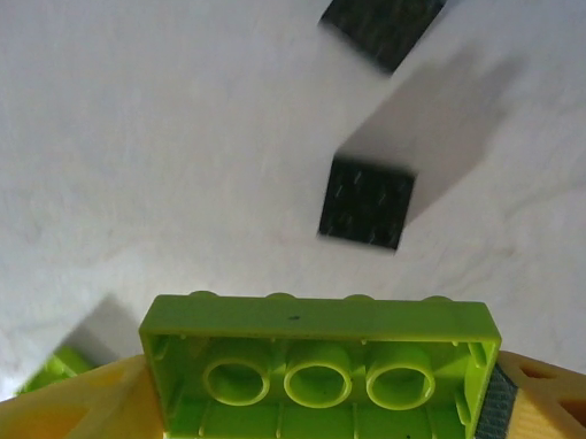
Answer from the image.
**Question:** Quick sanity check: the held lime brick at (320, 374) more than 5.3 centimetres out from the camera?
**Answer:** yes

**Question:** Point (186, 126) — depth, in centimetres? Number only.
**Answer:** 18.6

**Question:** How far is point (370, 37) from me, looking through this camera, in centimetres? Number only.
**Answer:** 15.0

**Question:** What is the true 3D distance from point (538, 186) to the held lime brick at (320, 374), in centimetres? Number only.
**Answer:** 13.4

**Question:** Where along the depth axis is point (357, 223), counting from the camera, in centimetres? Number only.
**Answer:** 16.7

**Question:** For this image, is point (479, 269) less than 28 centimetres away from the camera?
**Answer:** yes

